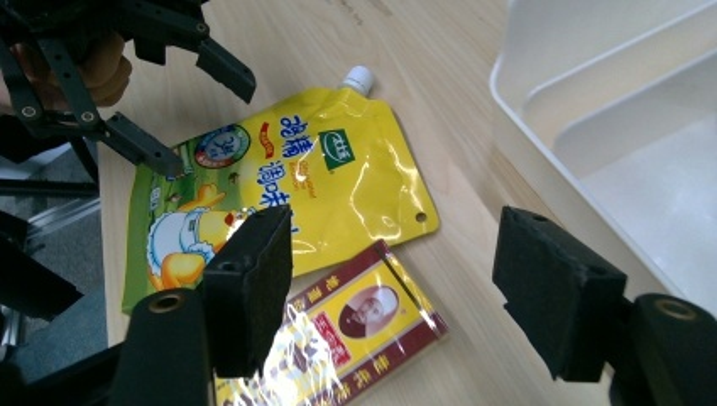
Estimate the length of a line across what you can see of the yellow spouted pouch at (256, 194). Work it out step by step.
Physical span: about 19.7 cm
Edge pixels: (128, 238), (406, 145)
Apparent span = sqrt((406 - 128)^2 + (238 - 145)^2) = 293 px
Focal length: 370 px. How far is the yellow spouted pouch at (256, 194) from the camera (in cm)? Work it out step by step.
Distance = focal length * physical span / apparent span = 370 * 19.7 / 293 = 24.9 cm
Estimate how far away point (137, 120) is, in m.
0.338
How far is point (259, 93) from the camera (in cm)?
31.5
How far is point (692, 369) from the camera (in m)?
0.051
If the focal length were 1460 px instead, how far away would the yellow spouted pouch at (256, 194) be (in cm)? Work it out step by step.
Distance = focal length * physical span / apparent span = 1460 * 19.7 / 293 = 98.2 cm
